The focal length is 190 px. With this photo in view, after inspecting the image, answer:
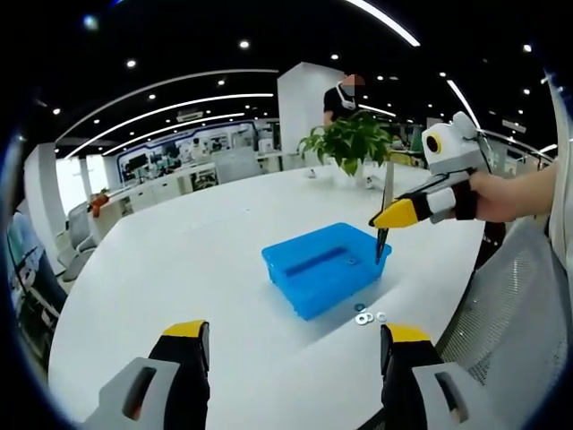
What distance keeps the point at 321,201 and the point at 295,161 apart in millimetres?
2751

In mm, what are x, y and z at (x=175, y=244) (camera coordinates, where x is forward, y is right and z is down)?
(422, -317, 29)

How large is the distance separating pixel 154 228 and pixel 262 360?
0.60 meters

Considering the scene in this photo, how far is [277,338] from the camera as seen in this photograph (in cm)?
20.2

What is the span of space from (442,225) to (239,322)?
551 mm

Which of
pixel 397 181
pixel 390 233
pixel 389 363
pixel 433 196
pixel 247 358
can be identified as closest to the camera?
pixel 389 363

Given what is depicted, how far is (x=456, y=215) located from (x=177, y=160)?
5.36 metres

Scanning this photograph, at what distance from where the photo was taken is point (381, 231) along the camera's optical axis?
0.20 m

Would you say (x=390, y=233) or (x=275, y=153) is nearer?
(x=390, y=233)

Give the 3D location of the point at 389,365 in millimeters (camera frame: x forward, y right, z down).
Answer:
(64, 44, 62)

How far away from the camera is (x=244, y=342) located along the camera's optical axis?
0.20 meters

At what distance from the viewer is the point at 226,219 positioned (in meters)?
0.54

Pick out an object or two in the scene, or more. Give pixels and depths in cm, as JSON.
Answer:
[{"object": "person", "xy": [340, 94], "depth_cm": 123.1}, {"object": "blue rectangular container", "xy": [324, 263], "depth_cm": 32.1}, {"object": "potted plant", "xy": [349, 143], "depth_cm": 59.0}]

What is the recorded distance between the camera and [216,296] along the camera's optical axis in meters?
0.27

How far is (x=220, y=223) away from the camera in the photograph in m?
0.52

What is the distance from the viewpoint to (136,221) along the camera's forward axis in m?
0.62

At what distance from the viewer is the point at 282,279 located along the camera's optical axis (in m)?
0.22

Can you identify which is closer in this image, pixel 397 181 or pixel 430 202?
pixel 430 202
